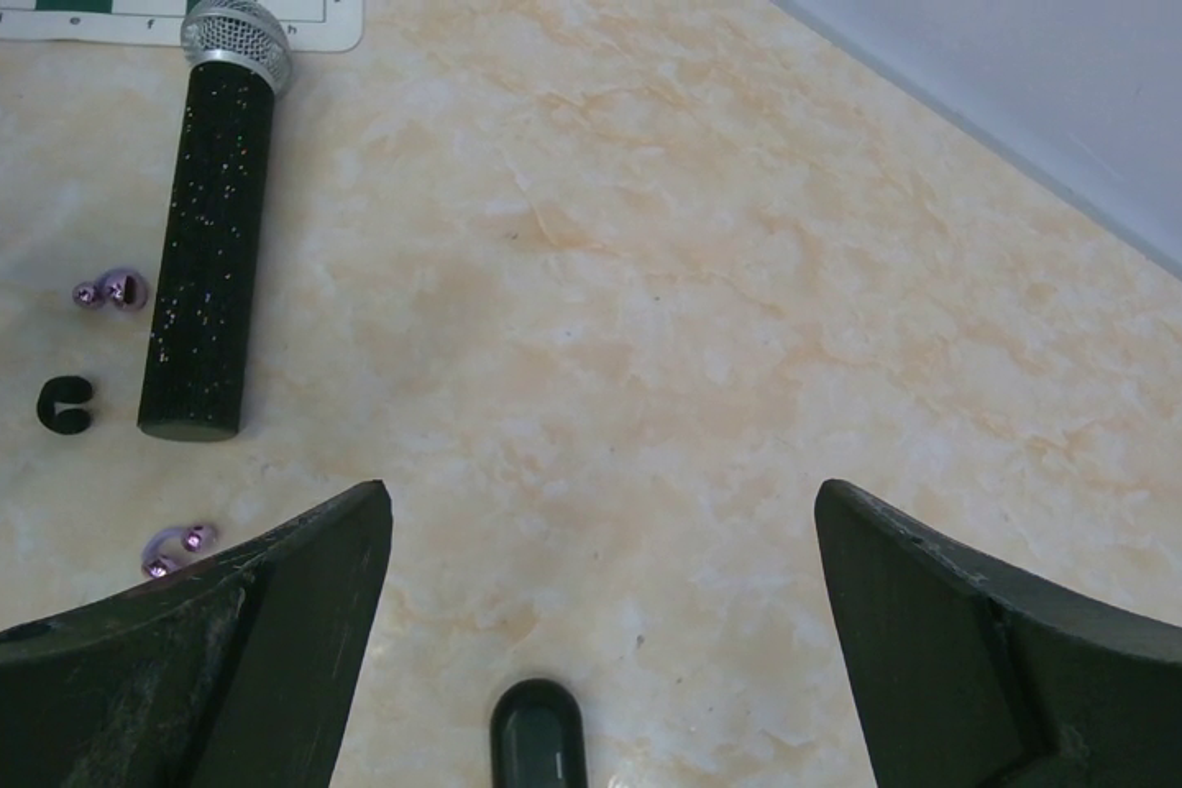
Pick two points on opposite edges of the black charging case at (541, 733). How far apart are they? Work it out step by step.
Real span ≈ 3.8 cm
Edge pixels: (492, 735), (582, 732)
Span in pixels = √((582 - 492)² + (735 - 732)²) = 90 px
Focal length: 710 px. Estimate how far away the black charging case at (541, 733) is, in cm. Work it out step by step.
Depth = focal length · real span / span in pixels = 710 · 3.8 / 90 = 30.0 cm
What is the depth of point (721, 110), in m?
0.449
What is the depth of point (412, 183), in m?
0.392
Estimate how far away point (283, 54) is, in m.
0.367
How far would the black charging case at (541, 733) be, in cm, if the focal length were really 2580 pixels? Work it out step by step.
Depth = focal length · real span / span in pixels = 2580 · 3.8 / 90 = 108.9 cm
